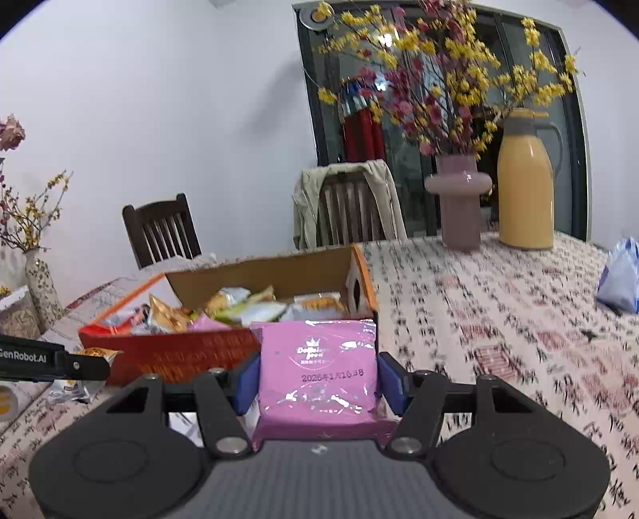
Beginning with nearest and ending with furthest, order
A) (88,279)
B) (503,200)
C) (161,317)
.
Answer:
(161,317), (503,200), (88,279)

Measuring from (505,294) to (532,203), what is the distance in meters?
0.289

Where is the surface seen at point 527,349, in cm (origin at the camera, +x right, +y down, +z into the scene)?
(20.6, 6.2, 24.0)

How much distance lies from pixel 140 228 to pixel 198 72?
3.753 feet

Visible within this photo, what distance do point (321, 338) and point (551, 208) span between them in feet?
2.089

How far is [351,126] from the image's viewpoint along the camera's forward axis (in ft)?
4.472

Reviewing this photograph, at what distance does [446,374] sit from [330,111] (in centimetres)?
205.5

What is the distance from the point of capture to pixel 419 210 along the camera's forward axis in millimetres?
2052

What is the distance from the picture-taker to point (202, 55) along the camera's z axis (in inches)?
52.00

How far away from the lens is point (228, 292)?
1.380 ft

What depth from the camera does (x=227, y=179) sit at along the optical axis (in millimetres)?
1730

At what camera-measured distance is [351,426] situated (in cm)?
10.8

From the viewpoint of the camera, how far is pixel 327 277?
0.444m

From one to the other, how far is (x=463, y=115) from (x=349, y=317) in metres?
0.521

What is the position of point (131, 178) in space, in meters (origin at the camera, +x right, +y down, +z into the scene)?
(-0.717, -0.414, 0.901)

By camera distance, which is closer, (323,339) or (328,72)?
(323,339)

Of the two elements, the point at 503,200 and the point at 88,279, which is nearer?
the point at 503,200

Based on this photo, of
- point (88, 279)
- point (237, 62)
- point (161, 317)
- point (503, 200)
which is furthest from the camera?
point (237, 62)

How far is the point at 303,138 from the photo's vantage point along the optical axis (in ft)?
6.023

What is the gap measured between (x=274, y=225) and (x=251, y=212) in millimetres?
181

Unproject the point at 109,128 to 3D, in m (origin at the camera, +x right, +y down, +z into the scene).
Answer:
(-0.758, -0.572, 0.745)

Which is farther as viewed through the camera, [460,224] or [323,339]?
[460,224]

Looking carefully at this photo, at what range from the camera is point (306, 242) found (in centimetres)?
145.1
